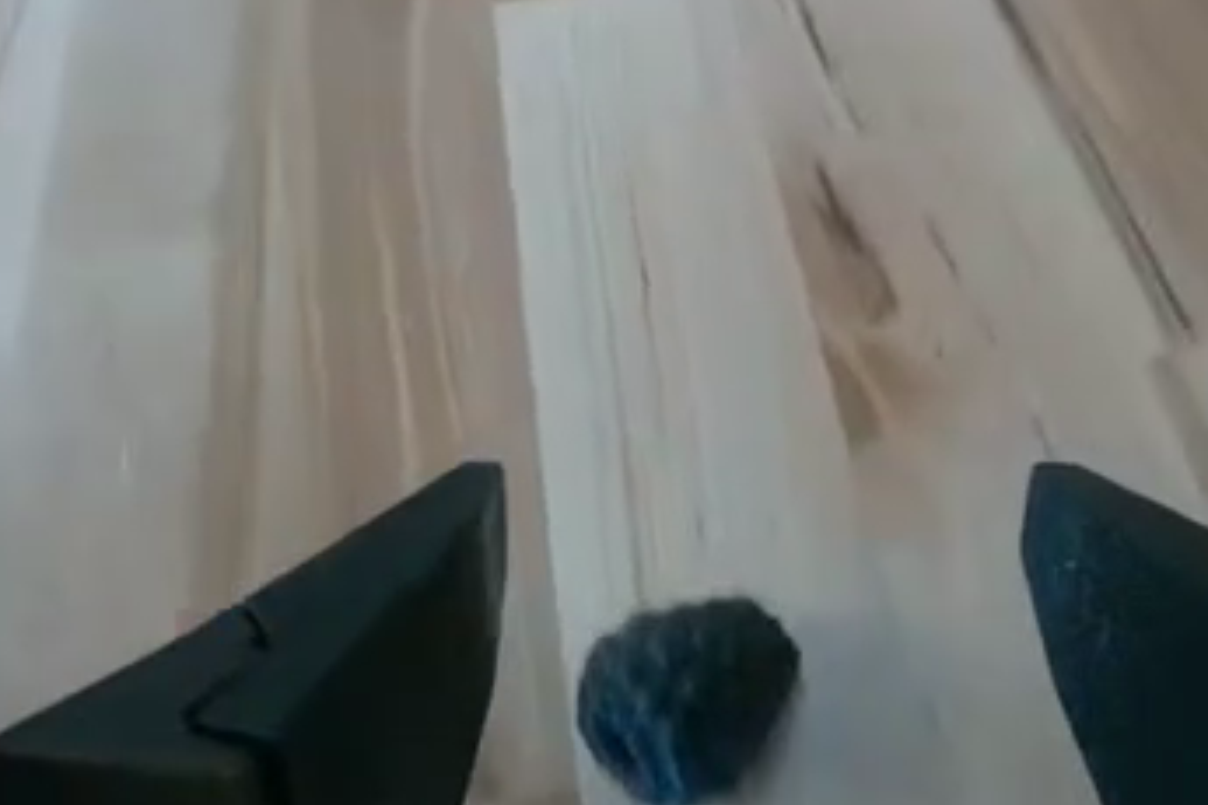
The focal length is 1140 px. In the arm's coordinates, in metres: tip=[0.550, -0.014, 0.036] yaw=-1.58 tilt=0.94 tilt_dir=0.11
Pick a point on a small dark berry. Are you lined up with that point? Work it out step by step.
Small dark berry: pixel (688, 701)
Where the gripper would land, going straight down: (822, 660)
Offset right in the image ~ -0.014 m
Offset up in the image ~ -0.010 m
Image right, in the arm's axes = (cos(yaw), sin(yaw)) = (cos(-1.58), sin(-1.58)) = (-0.009, -1.000)
Image up, in the arm's axes = (-sin(yaw), cos(yaw)) = (1.000, -0.009)
Move = offset right * image right + offset up * image up = -0.014 * (-0.009, -1.000) + (-0.010) * (1.000, -0.009) = (-0.010, 0.014) m
Goal = tip + move = (0.550, -0.014) + (-0.010, 0.014) = (0.540, 0.000) m
Distance to move = sqrt((-0.010)**2 + 0.014**2) = 0.017 m
Lined up (within 0.02 m)? 0.017 < 0.02, so yes
